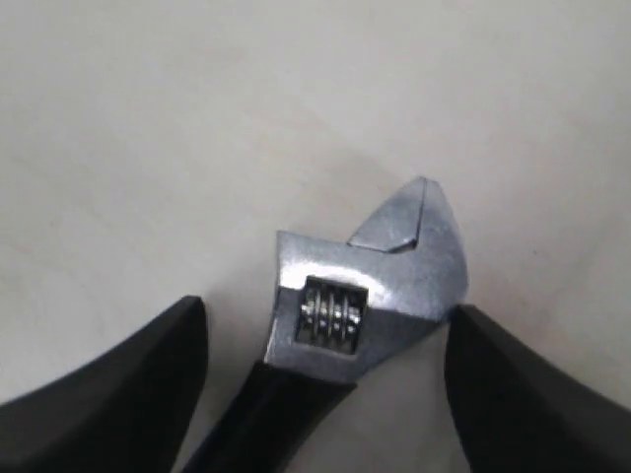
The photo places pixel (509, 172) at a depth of 145 millimetres.
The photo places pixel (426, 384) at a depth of 128 millimetres.
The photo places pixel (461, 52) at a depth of 155 millimetres.
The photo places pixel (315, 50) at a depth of 153 millimetres.
